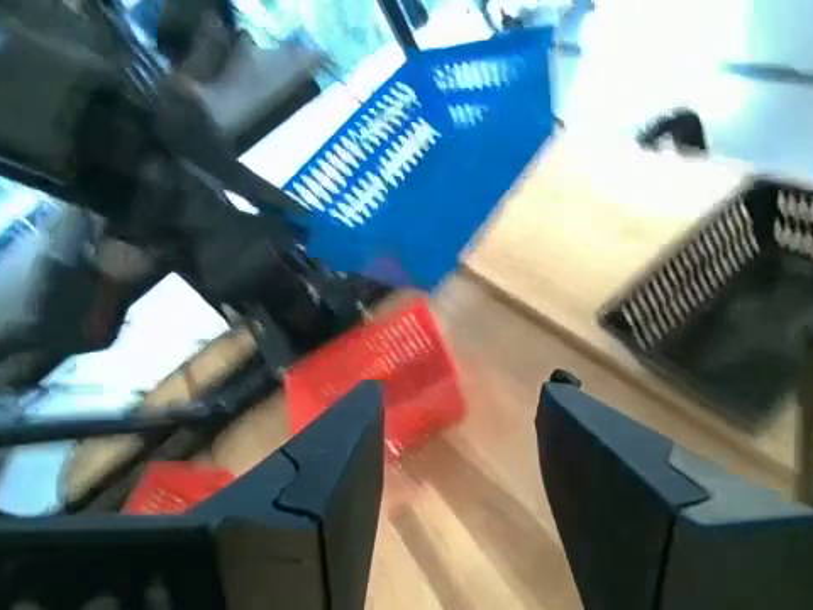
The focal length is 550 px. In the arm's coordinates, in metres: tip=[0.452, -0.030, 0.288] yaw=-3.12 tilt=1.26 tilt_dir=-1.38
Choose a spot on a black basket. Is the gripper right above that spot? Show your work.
Black basket: pixel (764, 273)
Going straight down, the gripper lands: below the image
Gap right in the image ≈ 0.136 m
Gap up in the image ≈ 0.228 m
Image right, in the arm's axes = (cos(yaw), sin(yaw)) = (cos(-3.12), sin(-3.12)) = (-1.000, -0.022)
Image up, in the arm's axes = (-sin(yaw), cos(yaw)) = (0.022, -1.000)
Move = gap right · image right + gap up · image up = 0.136 · (-1.000, -0.022) + 0.228 · (0.022, -1.000) = (-0.131, -0.231) m
Target = tip + move = (0.452, -0.030) + (-0.131, -0.231) = (0.321, -0.261) m
Distance to move = √((-0.131)² + (-0.231)²) = 0.266 m
Lined up (within 0.02 m)? 0.266 ≥ 0.02, so no
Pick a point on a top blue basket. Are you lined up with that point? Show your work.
Top blue basket: pixel (441, 107)
Going straight down, the gripper lands: below the image
Gap right in the image ≈ -0.015 m
Gap up in the image ≈ 0.262 m
Image right, in the arm's axes = (cos(yaw), sin(yaw)) = (cos(-3.12), sin(-3.12)) = (-1.000, -0.022)
Image up, in the arm's axes = (-sin(yaw), cos(yaw)) = (0.022, -1.000)
Move = gap right · image right + gap up · image up = -0.015 · (-1.000, -0.022) + 0.262 · (0.022, -1.000) = (0.021, -0.262) m
Target = tip + move = (0.452, -0.030) + (0.021, -0.262) = (0.473, -0.292) m
Distance to move = √(0.021² + (-0.262)²) = 0.263 m
Lined up (within 0.02 m)? 0.263 ≥ 0.02, so no
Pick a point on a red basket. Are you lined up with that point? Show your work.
Red basket: pixel (392, 349)
Going straight down, the gripper lands: below the image
Gap right in the image ≈ -0.161 m
Gap up in the image ≈ 0.292 m
Image right, in the arm's axes = (cos(yaw), sin(yaw)) = (cos(-3.12), sin(-3.12)) = (-1.000, -0.022)
Image up, in the arm's axes = (-sin(yaw), cos(yaw)) = (0.022, -1.000)
Move = gap right · image right + gap up · image up = -0.161 · (-1.000, -0.022) + 0.292 · (0.022, -1.000) = (0.167, -0.288) m
Target = tip + move = (0.452, -0.030) + (0.167, -0.288) = (0.619, -0.318) m
Distance to move = √(0.167² + (-0.288)²) = 0.333 m
Lined up (within 0.02 m)? 0.333 ≥ 0.02, so no
